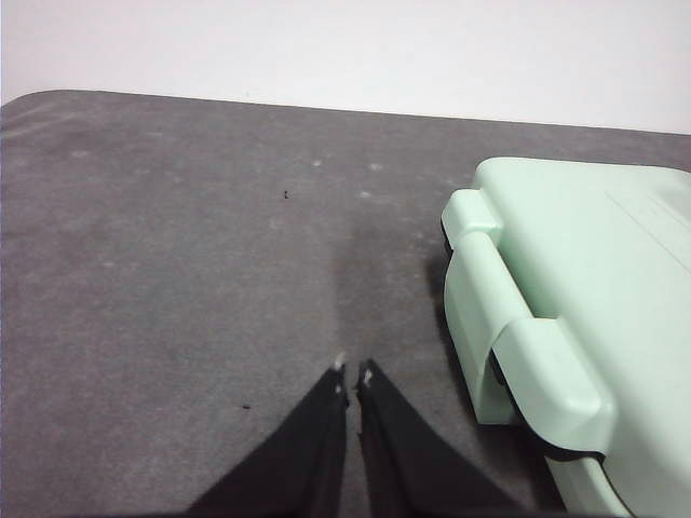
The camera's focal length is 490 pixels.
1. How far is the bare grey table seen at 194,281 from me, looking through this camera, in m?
0.333 m
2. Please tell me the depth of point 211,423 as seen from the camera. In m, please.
0.241 m
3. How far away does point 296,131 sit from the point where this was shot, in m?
0.602 m
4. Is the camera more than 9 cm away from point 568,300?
yep
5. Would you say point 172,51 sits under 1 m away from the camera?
yep
